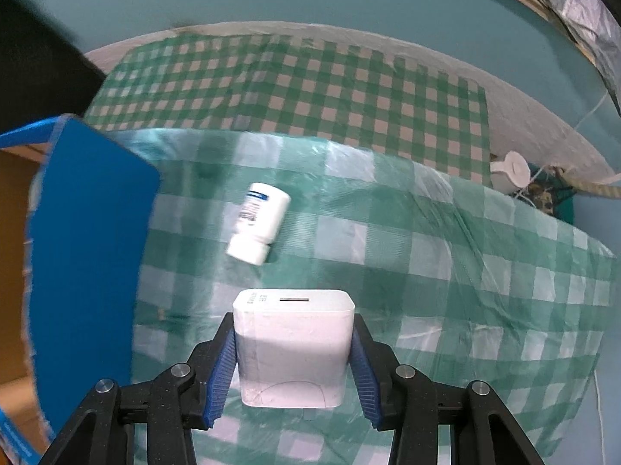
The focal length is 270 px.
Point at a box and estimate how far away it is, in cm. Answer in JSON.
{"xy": [78, 199], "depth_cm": 11.1}
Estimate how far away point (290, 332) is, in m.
0.104
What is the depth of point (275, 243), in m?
0.183
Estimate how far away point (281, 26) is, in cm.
50.0
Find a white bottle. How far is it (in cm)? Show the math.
Location: (264, 207)
Endpoints: (243, 260), (272, 186)
Apparent size = √((272 - 243)² + (260 - 186)²) = 79 px
True size ≈ 4.9 cm
Depth = focal length · true size / apparent size = 270 · 4.9 / 79 = 16.7 cm
